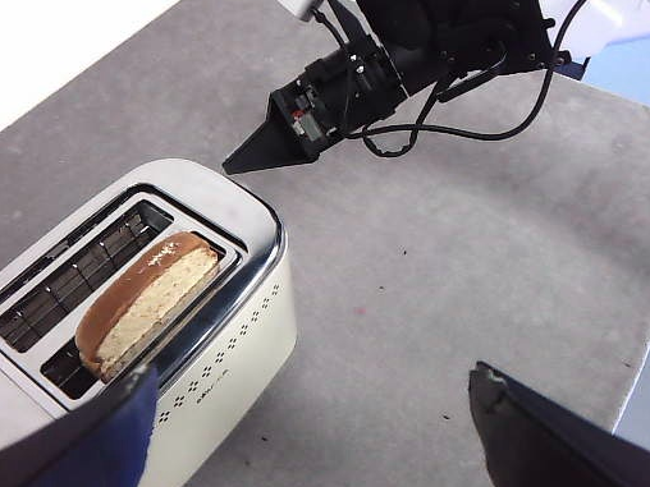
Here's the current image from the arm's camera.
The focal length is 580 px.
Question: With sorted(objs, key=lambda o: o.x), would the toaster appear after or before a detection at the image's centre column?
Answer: before

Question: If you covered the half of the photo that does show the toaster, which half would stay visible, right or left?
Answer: right

